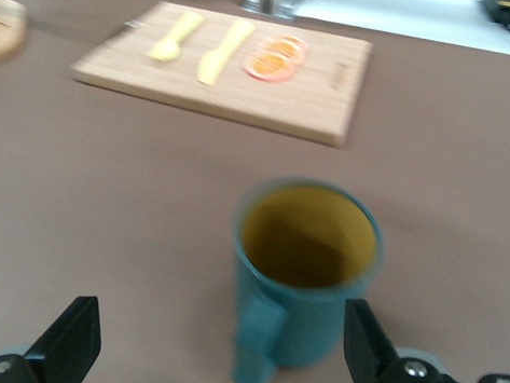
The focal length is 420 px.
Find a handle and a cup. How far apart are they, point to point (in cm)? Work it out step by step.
Handle: at (262, 318), depth ≈ 21.1 cm
Cup: at (281, 331), depth ≈ 23.0 cm
Gap in the image plane ≈ 1.8 cm
Depth gap = 23.0 − 21.1 = 1.9 cm
Distance = √(gap in the image plane² + depth gap²) = √(1.8² + 1.9²) = 2.6 cm
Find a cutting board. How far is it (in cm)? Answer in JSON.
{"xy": [311, 106], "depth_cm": 47.1}
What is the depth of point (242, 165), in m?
0.413
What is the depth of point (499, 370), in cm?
27.3
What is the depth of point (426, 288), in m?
0.318
